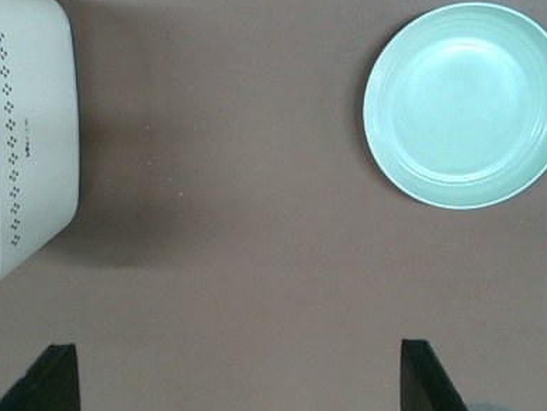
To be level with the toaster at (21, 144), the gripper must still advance 26.6 cm.
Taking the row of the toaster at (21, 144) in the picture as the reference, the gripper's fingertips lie below it.
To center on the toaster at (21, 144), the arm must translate left.
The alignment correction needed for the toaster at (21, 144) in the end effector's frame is 19.0 cm to the left and 4.2 cm up.
